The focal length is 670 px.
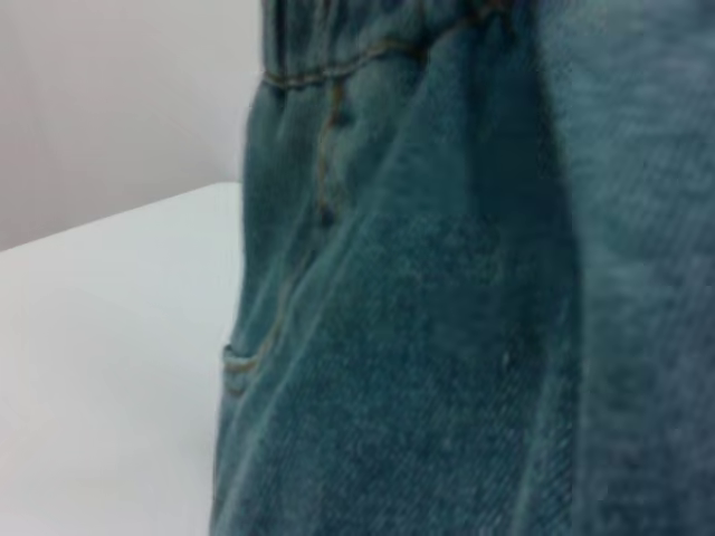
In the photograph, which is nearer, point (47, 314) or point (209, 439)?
point (209, 439)

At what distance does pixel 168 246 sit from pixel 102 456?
255 millimetres

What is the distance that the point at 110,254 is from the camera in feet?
1.83

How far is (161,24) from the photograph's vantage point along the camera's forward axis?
2.092ft

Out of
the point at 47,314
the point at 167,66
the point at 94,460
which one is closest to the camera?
the point at 94,460

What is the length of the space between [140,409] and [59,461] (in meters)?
0.05

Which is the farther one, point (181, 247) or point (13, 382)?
point (181, 247)

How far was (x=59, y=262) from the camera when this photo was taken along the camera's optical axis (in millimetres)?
552

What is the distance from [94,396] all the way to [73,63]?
0.48m

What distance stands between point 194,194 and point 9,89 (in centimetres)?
28.7

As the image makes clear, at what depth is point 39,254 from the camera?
0.57 m

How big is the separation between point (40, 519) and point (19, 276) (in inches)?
11.18

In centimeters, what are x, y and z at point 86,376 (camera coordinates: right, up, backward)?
(-16.4, -6.3, -40.2)

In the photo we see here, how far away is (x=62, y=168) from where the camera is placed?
0.81m

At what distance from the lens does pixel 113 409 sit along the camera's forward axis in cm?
37.2

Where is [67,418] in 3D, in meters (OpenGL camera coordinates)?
(-0.159, -0.079, -0.364)

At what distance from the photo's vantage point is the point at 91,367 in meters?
0.41

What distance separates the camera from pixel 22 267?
0.55 m

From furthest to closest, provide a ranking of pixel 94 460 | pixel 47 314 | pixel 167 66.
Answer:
pixel 167 66 → pixel 47 314 → pixel 94 460

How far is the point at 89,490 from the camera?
0.32 m

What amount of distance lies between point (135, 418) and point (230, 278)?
163mm

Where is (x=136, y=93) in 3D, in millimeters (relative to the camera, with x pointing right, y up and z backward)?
(-238, 184, -710)
